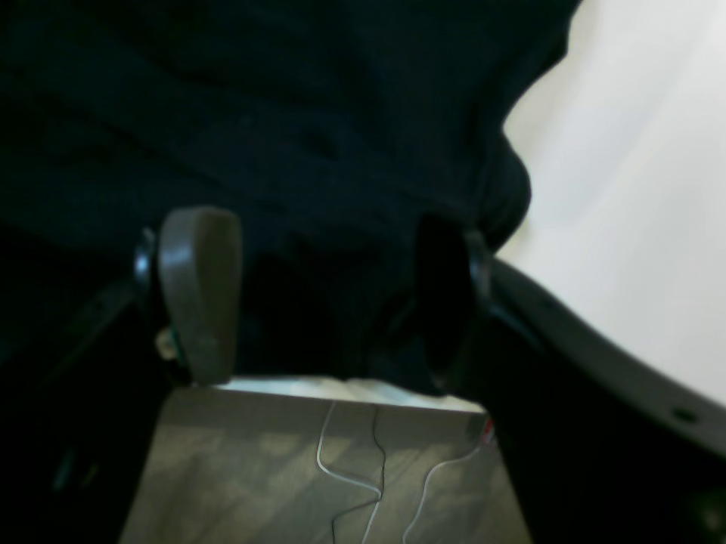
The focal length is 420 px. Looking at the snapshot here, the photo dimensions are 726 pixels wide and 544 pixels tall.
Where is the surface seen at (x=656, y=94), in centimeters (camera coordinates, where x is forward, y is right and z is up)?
(19.9, 13.2, 8.1)

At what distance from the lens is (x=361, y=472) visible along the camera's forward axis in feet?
3.62

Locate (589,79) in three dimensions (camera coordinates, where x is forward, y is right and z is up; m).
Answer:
(0.186, 0.096, 0.083)

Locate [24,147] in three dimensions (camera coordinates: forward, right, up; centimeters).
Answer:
(12.9, -11.4, 4.2)

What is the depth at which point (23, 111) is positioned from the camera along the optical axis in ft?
0.41

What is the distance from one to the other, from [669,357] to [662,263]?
0.06 metres

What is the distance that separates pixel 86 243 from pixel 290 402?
94.4 cm

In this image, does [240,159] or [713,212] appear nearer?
[240,159]

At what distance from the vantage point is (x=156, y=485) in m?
0.94

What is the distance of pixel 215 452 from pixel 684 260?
3.291ft

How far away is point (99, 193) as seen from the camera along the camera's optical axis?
11.9 centimetres

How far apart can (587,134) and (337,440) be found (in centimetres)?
101.1

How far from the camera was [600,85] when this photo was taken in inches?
7.42

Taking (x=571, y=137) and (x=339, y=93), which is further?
(x=571, y=137)

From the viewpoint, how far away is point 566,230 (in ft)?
0.66

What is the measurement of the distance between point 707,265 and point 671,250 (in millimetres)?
28

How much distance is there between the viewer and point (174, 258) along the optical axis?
0.249 feet

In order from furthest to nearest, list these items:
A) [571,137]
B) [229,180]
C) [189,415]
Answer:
[189,415] → [571,137] → [229,180]

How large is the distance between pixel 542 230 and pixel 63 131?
0.641 feet

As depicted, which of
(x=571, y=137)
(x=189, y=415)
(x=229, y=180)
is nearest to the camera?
(x=229, y=180)

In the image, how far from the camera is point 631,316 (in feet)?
0.74

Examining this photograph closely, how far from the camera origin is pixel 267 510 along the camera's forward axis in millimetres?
1040

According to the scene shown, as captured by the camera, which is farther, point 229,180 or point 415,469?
point 415,469
